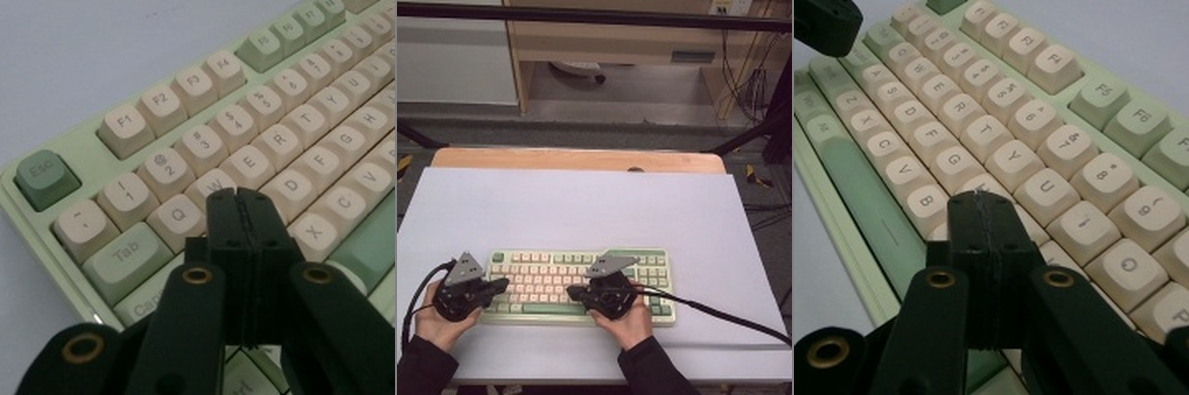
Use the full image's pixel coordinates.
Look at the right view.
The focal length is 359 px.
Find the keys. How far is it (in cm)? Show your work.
Pixel: (992, 99)
Edge pixels: (990, 112), (1020, 84)
Size in the image = √((1020 − 990)² + (112 − 84)²) = 41 px
True size ≈ 1.8 cm
Depth = focal length × true size ÷ size in the image = 359 × 1.8 ÷ 41 = 15.8 cm
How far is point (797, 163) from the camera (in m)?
0.170
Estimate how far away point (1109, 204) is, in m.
0.121
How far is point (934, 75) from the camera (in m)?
0.177
